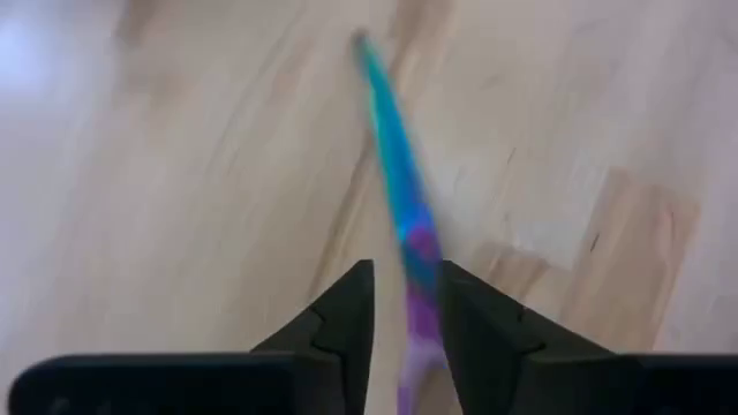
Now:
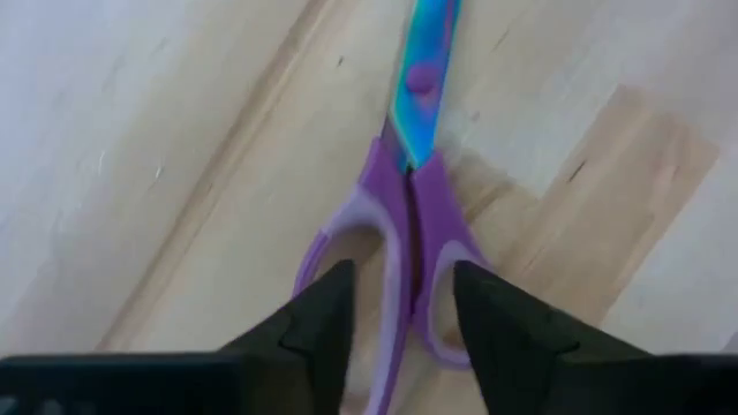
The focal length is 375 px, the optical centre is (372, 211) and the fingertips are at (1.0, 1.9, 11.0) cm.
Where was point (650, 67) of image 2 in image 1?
[630, 152]
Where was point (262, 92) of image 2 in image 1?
[341, 225]
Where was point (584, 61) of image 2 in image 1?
[577, 158]
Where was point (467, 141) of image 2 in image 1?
[503, 236]
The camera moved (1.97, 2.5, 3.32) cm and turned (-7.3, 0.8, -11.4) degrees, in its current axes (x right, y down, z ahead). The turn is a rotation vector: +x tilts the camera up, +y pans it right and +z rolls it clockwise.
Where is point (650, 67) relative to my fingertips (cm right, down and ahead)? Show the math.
Match in image 1: (630, 152)
Lens distortion: small
Corrected for the turn = (630, 152) rotated by (7.3, -0.8, 11.4) degrees = (639, 156)
Disparity in y = 156 - 67 = 89 px
Pixels from centre = 156 - 211 = -55 px
Depth = (focal length * move down - pixels from centre * move ahead) / disparity = (375 * 2.5 - (-55) * 3.32) / 89 = (937.5 - (-182.6)) / 89 = 1120.1 / 89 = 12.6 cm
Right of the camera ≈ 9.5 cm
Down from the camera ≈ -4.9 cm
Offset = (right, down, depth) - fingertips = (9.5, -4.9, 12.6) - (1.0, 1.9, 11.0) = (8.5, -6.8, 1.6) cm
If I closed now, would that point be between the fingertips? no
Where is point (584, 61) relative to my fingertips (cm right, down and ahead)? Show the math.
Match in image 1: (577, 158)
Lens distortion: small
Corrected for the turn = (577, 158) rotated by (7.3, -0.8, 11.4) degrees = (585, 151)
Disparity in y = 151 - 61 = 90 px
Pixels from centre = 151 - 211 = -60 px
Depth = (focal length * move down - pixels from centre * move ahead) / disparity = (375 * 2.5 - (-60) * 3.32) / 90 = (937.5 - (-199.2)) / 90 = 1136.7 / 90 = 12.6 cm
Right of the camera = (x - centre x) * depth / focal length = (584 - 372) * 12.6 / 375 = 7.1 cm
Down from the camera = (y - centre y) * depth / focal length = (61 - 211) * 12.6 / 375 = -5.0 cm
Offset = (right, down, depth) - fingertips = (7.1, -5.0, 12.6) - (1.0, 1.9, 11.0) = (6.1, -6.9, 1.6) cm
If I closed now, would that point be between the fingertips? no
